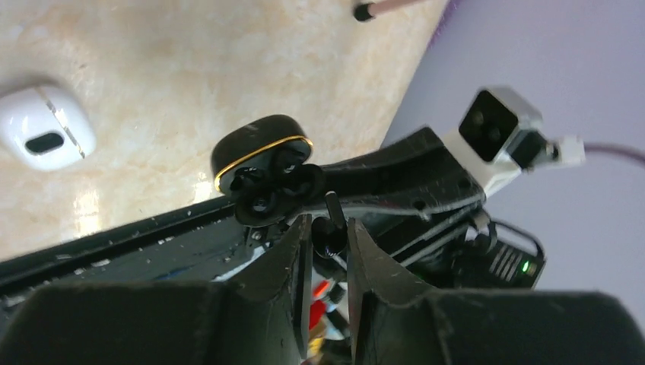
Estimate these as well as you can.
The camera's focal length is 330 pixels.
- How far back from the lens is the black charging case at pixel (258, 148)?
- Looks like 16.3 cm.
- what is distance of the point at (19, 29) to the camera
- Looks like 18.2 cm.
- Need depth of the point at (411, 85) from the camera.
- About 71.4 cm.
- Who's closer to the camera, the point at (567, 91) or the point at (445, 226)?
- Looks like the point at (445, 226).
